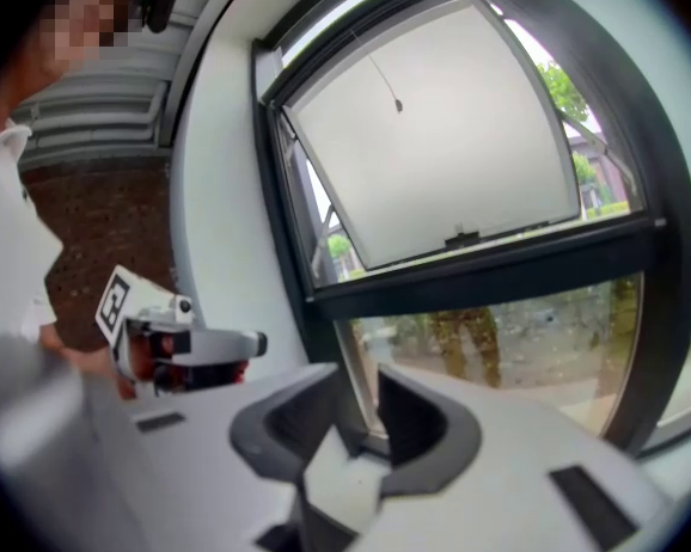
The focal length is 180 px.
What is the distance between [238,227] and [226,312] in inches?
9.30

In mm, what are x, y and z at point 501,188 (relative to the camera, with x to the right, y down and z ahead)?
(466, -268, 404)

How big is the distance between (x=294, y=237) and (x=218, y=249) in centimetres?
21.4

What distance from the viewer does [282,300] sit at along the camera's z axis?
53.2cm

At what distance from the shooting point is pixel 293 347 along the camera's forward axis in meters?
0.523

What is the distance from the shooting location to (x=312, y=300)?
1.696 feet

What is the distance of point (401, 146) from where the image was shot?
496mm

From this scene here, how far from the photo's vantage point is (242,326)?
16.50 inches

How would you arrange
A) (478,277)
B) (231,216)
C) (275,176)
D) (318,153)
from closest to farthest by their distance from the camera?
(478,277) → (231,216) → (275,176) → (318,153)

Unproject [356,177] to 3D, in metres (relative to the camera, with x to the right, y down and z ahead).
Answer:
(0.041, -0.371, 0.626)

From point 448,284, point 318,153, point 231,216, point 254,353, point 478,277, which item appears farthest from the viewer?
point 318,153

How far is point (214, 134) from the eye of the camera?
417 millimetres

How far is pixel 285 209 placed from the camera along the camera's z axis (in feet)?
1.735

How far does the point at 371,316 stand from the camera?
0.423 metres

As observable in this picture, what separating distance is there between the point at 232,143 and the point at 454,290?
2.506ft

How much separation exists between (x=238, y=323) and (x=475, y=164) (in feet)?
2.623

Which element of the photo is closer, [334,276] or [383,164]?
[383,164]

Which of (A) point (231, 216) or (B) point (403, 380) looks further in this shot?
(A) point (231, 216)

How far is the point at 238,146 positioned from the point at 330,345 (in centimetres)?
75.3

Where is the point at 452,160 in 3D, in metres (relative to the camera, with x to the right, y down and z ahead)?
(0.323, -0.354, 0.444)

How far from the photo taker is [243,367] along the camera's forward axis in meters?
0.157

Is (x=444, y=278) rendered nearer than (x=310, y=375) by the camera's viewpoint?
No

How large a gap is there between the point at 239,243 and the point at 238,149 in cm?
33.9
